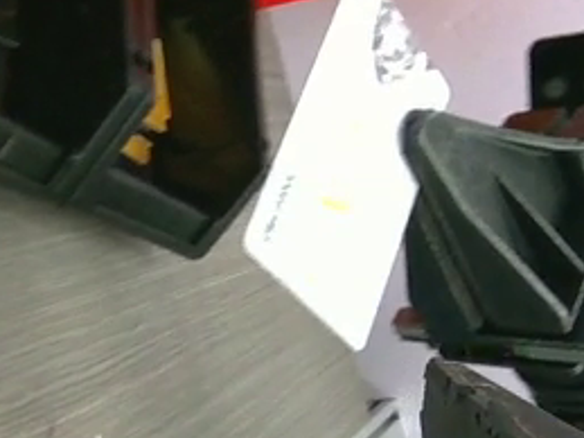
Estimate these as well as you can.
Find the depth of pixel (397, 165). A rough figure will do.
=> 24 cm.
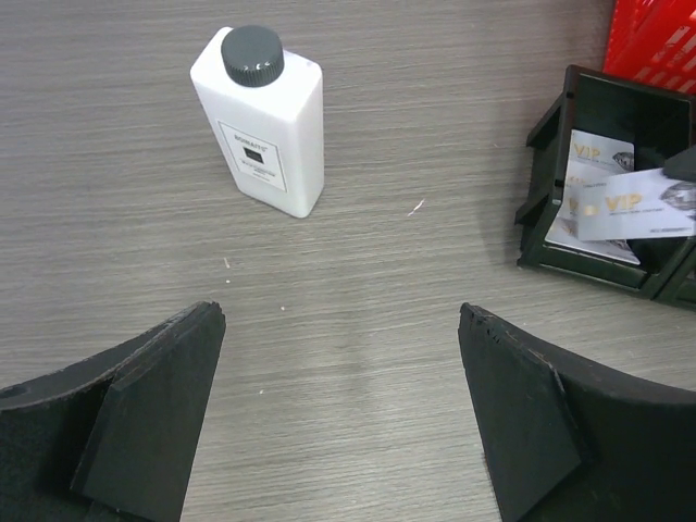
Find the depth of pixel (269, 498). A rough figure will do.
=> 33 cm.
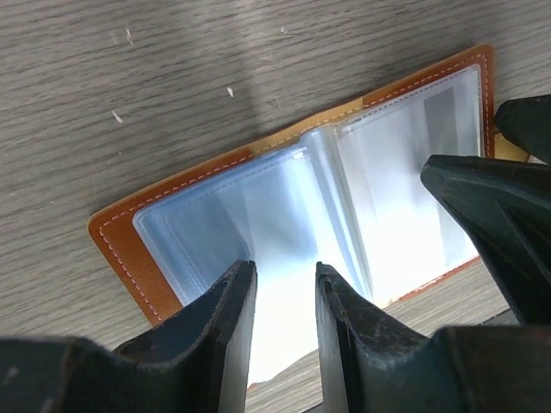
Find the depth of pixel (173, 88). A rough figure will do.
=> 12 cm.
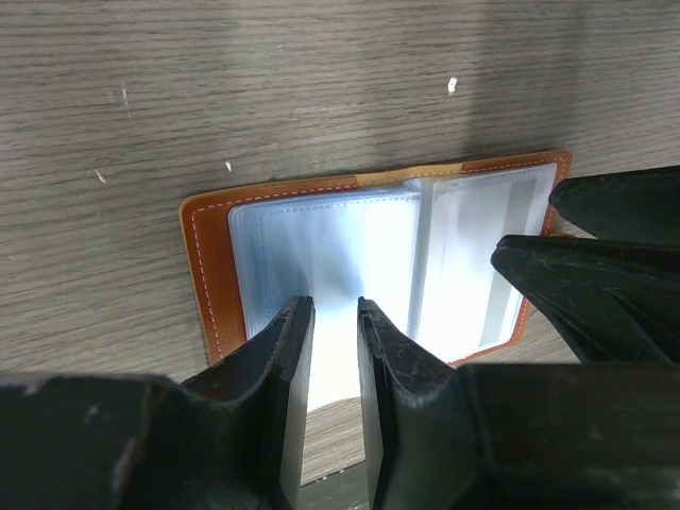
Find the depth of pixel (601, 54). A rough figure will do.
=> 16 cm.
